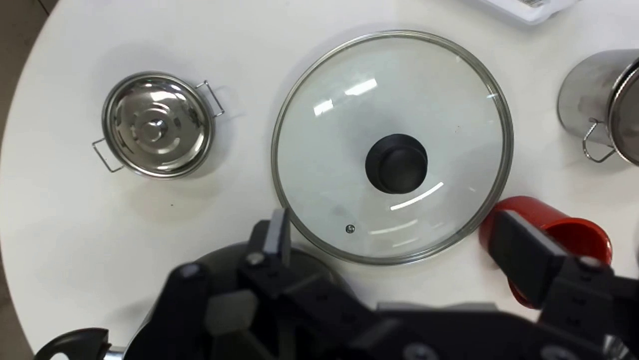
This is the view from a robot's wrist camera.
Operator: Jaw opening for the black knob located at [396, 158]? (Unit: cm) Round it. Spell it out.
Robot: Six centimetres
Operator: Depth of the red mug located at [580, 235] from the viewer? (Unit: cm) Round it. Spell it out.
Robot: Thirty-six centimetres
